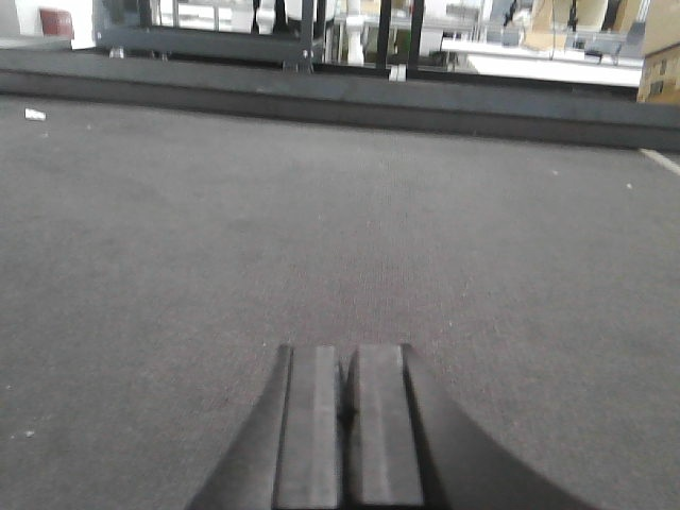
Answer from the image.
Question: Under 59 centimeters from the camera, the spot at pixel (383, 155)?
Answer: No.

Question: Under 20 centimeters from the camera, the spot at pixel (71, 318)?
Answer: No.

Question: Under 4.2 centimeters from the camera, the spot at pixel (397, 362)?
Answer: No.

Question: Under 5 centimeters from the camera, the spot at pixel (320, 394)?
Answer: No.

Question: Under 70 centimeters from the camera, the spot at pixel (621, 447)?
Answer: Yes.

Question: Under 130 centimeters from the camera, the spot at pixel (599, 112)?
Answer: Yes.

